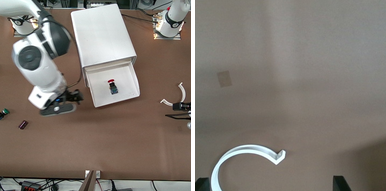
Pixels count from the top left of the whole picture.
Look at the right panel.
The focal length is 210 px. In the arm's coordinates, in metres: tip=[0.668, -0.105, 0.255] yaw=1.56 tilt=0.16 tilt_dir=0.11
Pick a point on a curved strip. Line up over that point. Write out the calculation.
Curved strip: pixel (216, 180)
Where the gripper would land: (278, 101)
Gap right in the picture ≈ -0.136 m
Gap up in the picture ≈ -0.172 m
Picture right, in the arm's axes = (cos(yaw), sin(yaw)) = (cos(1.56), sin(1.56)) = (0.011, 1.000)
Picture up, in the arm's axes = (-sin(yaw), cos(yaw)) = (-1.000, 0.011)
Move = gap right · picture right + gap up · picture up = -0.136 · (0.011, 1.000) + (-0.172) · (-1.000, 0.011) = (0.171, -0.138) m
New position = tip + move = (0.668, -0.105) + (0.171, -0.138) = (0.839, -0.243) m
Length of the move = √(0.171² + (-0.138)²) = 0.220 m
Lined up to begin with (within 0.02 m)? 0.220 ≥ 0.02, so no
